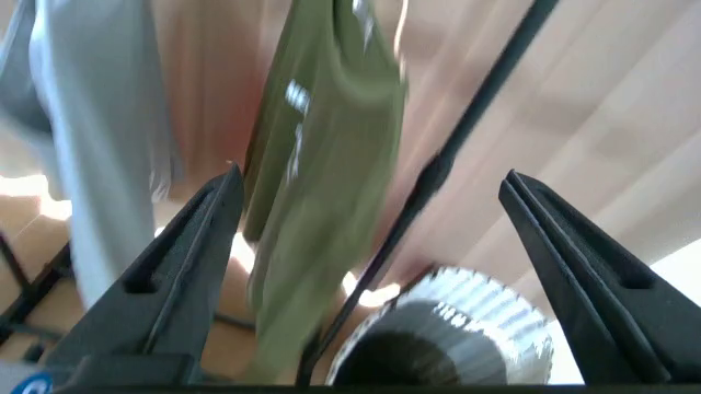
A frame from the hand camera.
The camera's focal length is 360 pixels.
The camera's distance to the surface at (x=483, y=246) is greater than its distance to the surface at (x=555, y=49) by 42.3 cm.
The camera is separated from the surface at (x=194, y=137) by 86.1 cm.
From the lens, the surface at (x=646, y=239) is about 88.8 cm away.
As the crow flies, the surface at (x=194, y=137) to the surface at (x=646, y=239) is 115.4 cm.
